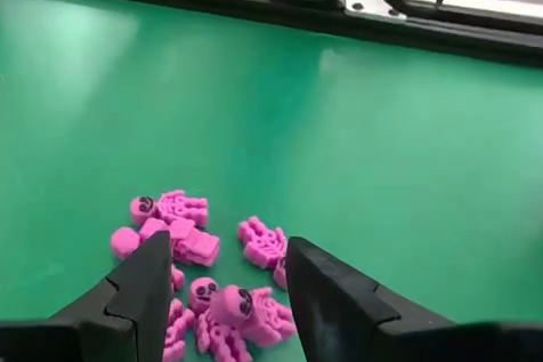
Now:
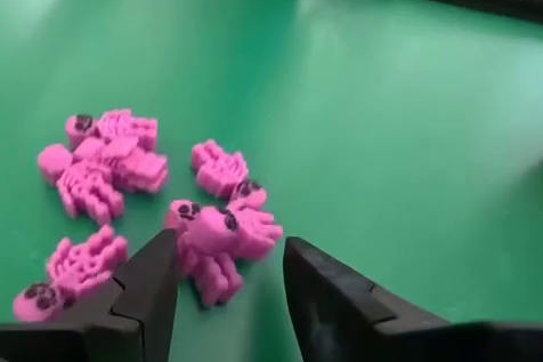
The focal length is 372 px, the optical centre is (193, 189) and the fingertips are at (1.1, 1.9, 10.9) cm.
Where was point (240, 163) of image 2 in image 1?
[281, 238]
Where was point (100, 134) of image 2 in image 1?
[160, 213]
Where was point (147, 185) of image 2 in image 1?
[203, 261]
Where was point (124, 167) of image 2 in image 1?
[184, 246]
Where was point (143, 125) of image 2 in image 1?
[195, 204]
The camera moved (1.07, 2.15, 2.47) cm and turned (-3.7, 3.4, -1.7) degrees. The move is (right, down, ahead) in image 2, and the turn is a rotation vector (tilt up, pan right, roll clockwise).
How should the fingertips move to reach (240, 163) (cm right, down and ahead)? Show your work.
Same point in image 1: (281, 238)
Lens distortion: small
Without the rotation = (281, 238) rotated by (3.7, -3.4, 1.7) degrees = (256, 216)
Shift in y = 216 - 163 = 53 px
Pixels from centre = 216 - 189 = 27 px
Depth = (focal length * move down - pixels from centre * move ahead) / shift = (372 * 2.15 - 27 * 2.47) / 53 = (799.8 - 66.69) / 53 = 733.11 / 53 = 13.8 cm
Right of the camera = (x - centre x) * depth / focal length = (240 - 193) * 13.8 / 372 = 1.7 cm
Down from the camera = (y - centre y) * depth / focal length = (163 - 189) * 13.8 / 372 = -1.0 cm
Offset = (right, down, depth) - fingertips = (1.7, -1.0, 13.8) - (1.1, 1.9, 10.9) = (0.6, -2.9, 2.9) cm
If I closed now, would that point be between the fingertips? no
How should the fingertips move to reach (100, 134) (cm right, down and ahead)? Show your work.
Same point in image 1: (160, 213)
Lens distortion: small
Without the rotation = (160, 213) rotated by (3.7, -3.4, 1.7) degrees = (137, 188)
Shift in y = 188 - 134 = 54 px
Pixels from centre = 188 - 189 = -1 px
Depth = (focal length * move down - pixels from centre * move ahead) / shift = (372 * 2.15 - (-1) * 2.47) / 54 = (799.8 - (-2.47)) / 54 = 802.27 / 54 = 14.9 cm
Right of the camera = (x - centre x) * depth / focal length = (100 - 193) * 14.9 / 372 = -3.7 cm
Down from the camera = (y - centre y) * depth / focal length = (134 - 189) * 14.9 / 372 = -2.2 cm
Offset = (right, down, depth) - fingertips = (-3.7, -2.2, 14.9) - (1.1, 1.9, 10.9) = (-4.8, -4.1, 4.0) cm
If I closed now, would that point be between the fingertips? no
